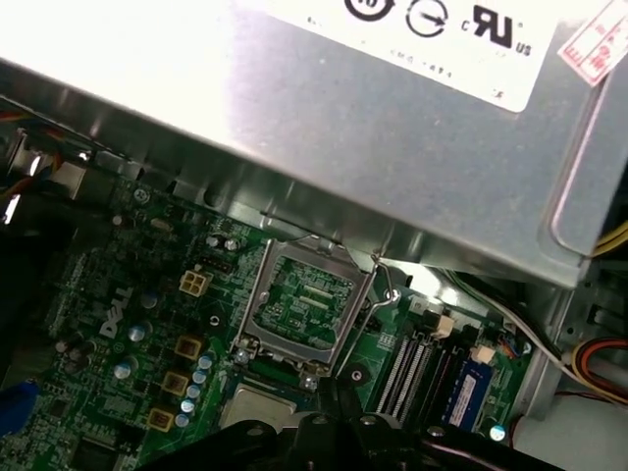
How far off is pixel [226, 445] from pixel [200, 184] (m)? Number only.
0.118
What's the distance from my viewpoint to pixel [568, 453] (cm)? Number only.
21.1
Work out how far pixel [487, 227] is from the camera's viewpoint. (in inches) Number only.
2.1
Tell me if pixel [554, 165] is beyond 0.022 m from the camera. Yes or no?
yes
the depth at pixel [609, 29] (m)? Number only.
0.053
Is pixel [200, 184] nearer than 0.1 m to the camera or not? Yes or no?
no
